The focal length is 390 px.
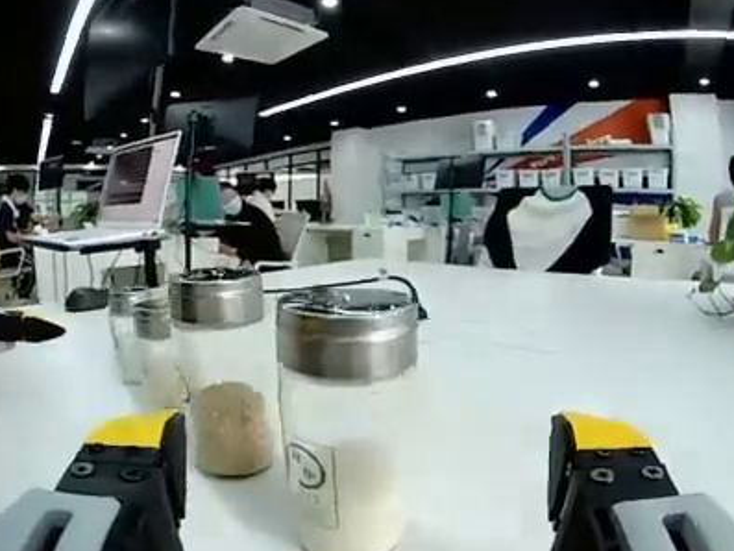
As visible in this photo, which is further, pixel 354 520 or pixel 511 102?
pixel 511 102

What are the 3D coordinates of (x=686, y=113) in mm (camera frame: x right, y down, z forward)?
(3902, -1861, 3232)

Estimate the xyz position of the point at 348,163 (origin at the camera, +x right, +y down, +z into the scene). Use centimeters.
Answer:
(-28.2, -169.0, 574.3)

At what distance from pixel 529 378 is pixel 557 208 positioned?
0.892 metres

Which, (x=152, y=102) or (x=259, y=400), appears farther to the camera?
(x=152, y=102)

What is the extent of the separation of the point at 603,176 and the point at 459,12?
257.6cm

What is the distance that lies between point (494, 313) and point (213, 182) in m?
1.738

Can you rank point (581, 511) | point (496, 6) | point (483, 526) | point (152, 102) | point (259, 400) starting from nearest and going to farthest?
point (581, 511)
point (483, 526)
point (259, 400)
point (152, 102)
point (496, 6)

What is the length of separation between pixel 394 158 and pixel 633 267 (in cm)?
417.5

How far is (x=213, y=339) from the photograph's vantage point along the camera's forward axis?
184 mm

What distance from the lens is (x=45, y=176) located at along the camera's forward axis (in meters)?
3.133

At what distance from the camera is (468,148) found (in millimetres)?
5296

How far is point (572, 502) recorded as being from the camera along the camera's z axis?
7.0 cm

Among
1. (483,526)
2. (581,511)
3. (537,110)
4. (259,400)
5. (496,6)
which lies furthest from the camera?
(537,110)

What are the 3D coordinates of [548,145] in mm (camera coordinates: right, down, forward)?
(2444, -1715, 4635)

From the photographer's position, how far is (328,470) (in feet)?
0.424

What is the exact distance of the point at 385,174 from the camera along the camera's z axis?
231.15 inches

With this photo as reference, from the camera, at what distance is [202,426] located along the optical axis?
0.627 feet

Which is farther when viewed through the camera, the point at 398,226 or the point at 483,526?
the point at 398,226

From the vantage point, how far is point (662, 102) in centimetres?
353.9

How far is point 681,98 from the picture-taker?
3.253m

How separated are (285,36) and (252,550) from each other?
3.579 meters

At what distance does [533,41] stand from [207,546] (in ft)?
13.244
